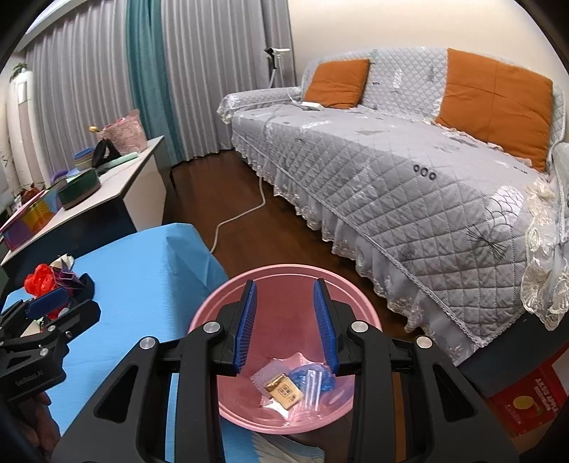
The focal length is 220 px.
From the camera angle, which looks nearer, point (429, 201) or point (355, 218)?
point (429, 201)

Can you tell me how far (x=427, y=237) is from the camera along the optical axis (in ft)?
1.105

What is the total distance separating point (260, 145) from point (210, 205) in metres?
0.439

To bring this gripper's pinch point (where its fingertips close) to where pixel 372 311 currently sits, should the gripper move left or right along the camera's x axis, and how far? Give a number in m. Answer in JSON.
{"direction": "right", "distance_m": 0.115}

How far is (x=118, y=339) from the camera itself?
20.4cm

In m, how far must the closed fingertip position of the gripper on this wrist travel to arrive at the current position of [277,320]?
0.288

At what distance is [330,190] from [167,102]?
6.520 feet

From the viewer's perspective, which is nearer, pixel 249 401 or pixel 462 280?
pixel 462 280

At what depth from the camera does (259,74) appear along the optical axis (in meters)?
1.868

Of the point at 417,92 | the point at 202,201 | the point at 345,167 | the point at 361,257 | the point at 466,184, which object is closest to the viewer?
the point at 466,184

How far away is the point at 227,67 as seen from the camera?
5.506 ft

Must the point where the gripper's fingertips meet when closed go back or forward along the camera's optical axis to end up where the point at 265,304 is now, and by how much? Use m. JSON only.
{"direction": "forward", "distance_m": 0.232}

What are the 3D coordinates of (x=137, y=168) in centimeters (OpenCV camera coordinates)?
(-43.9, -19.4, 52.5)

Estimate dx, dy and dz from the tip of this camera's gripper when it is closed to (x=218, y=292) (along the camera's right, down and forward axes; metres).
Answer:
(-0.101, 0.051, 0.181)

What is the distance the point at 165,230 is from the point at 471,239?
564 mm

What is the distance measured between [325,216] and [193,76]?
2010 mm

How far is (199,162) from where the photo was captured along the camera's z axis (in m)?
1.952

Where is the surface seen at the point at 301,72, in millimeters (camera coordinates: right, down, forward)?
(173, -1689, 1828)

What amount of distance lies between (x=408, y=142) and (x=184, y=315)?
0.554m

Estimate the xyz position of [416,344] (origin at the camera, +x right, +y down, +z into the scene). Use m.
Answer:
(0.050, 0.042, 0.064)

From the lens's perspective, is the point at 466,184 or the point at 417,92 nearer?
the point at 466,184

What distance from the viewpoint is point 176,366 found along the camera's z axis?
0.210 feet

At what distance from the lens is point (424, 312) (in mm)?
386

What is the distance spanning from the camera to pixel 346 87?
1069 millimetres

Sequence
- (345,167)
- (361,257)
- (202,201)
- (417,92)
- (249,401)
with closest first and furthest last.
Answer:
(249,401)
(345,167)
(361,257)
(417,92)
(202,201)

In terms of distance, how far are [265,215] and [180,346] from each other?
97.2cm

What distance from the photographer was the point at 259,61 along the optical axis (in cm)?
177.7
